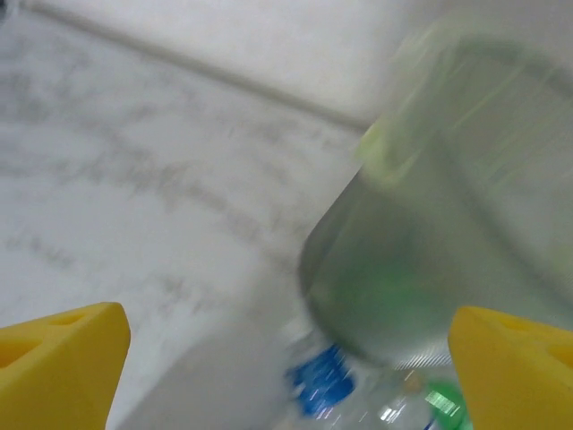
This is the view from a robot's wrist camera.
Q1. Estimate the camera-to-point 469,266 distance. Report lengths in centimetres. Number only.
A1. 20.8

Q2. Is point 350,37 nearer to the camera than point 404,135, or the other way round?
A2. point 404,135

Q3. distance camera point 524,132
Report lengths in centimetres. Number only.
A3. 36.3

